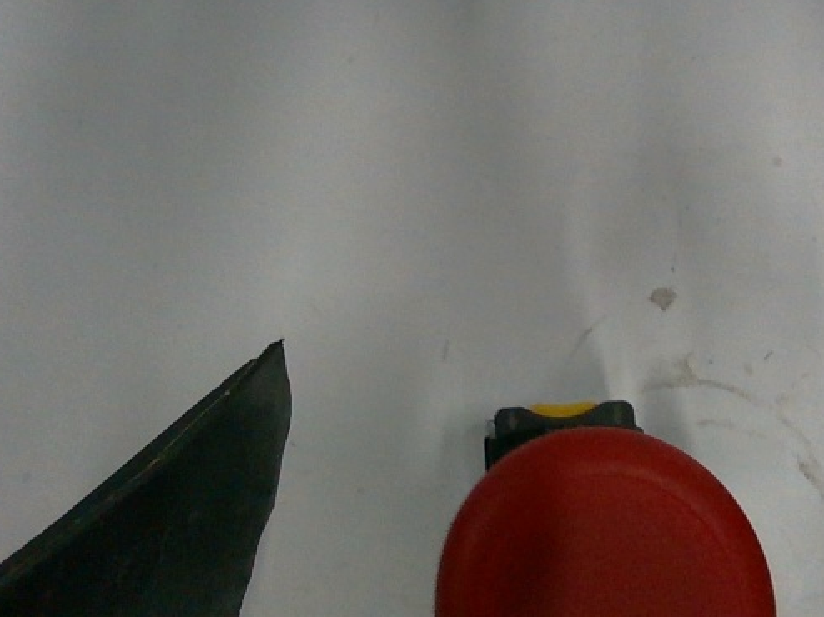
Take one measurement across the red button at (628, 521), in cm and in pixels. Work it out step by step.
True size ≈ 3.4 cm
Opposite edges: (454, 521), (748, 521)
Size in the image = 748 - 454 = 294 px
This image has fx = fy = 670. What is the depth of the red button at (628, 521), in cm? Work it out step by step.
Depth = focal length * true size / size in the image = 670 * 3.4 / 294 = 7.7 cm
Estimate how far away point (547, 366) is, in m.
0.148
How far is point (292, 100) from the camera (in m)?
0.169
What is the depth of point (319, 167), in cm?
16.3
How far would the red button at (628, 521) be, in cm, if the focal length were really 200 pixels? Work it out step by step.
Depth = focal length * true size / size in the image = 200 * 3.4 / 294 = 2.3 cm
